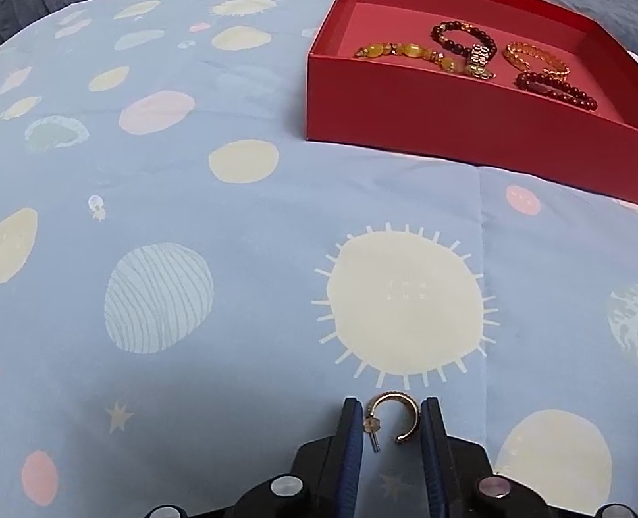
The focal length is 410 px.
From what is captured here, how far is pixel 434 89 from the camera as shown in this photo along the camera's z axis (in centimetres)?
16.4

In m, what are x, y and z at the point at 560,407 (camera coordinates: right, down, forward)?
(0.087, 0.053, 0.121)

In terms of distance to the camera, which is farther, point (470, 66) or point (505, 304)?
point (470, 66)

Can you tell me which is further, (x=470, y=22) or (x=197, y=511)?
(x=470, y=22)

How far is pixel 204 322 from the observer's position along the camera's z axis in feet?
0.463

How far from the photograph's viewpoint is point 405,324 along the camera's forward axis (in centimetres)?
14.2

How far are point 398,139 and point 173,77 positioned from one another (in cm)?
16.4

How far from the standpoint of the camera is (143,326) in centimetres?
13.9

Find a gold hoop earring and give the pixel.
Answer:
[394,414]

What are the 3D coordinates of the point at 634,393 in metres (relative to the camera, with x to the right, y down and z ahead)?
(0.127, 0.053, 0.121)

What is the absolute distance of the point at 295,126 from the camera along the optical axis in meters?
0.209

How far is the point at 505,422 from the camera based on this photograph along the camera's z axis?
11.9cm

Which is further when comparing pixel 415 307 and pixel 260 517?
pixel 415 307

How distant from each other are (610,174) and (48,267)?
11.27 inches

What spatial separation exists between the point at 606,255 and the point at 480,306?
83mm

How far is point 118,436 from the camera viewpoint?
0.115 meters

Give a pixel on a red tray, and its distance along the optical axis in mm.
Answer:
(494,134), 178 mm

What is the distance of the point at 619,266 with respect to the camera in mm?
160

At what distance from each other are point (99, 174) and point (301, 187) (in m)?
0.110
